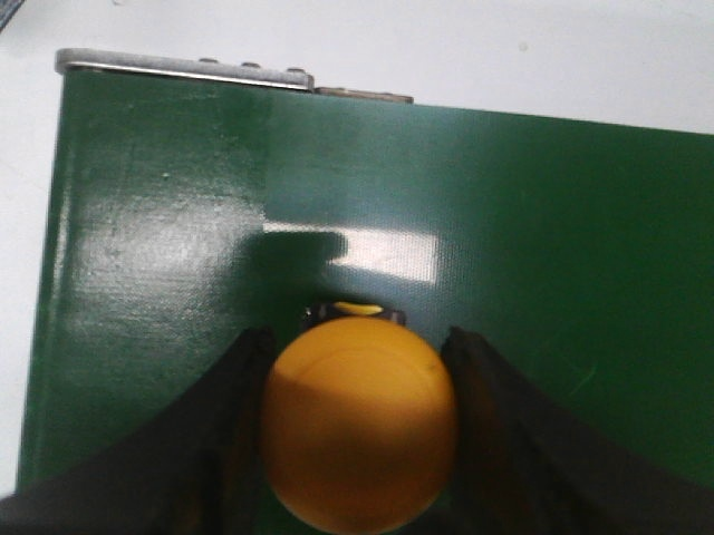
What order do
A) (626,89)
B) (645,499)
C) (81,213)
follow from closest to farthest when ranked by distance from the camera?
1. (645,499)
2. (81,213)
3. (626,89)

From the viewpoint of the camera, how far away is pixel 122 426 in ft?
0.55

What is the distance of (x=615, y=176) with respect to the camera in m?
0.18

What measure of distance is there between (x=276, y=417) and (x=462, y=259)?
92mm

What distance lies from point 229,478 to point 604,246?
145mm

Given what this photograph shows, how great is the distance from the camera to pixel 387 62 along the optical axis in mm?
249

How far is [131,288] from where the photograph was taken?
0.554 feet

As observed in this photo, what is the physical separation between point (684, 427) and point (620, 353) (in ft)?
0.11

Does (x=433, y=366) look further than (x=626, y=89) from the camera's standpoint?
No

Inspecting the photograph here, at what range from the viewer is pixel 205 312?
0.560ft

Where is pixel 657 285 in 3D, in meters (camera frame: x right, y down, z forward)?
(0.100, 0.014, 0.184)

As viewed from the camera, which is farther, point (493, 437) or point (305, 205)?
point (305, 205)

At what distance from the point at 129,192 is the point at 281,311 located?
59mm

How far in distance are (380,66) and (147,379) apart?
0.16 m

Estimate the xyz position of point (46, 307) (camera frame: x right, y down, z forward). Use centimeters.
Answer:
(-9.5, 1.9, 16.7)

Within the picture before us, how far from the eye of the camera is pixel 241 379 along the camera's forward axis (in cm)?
9.6

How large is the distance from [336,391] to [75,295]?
10.5 centimetres

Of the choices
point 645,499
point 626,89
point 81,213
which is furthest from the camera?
point 626,89

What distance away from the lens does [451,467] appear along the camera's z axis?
0.355ft

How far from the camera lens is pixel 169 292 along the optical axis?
17.0cm

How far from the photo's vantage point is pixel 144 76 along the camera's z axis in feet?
0.56

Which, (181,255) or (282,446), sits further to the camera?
(181,255)

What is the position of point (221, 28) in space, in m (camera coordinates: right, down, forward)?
(-0.060, -0.095, 0.243)
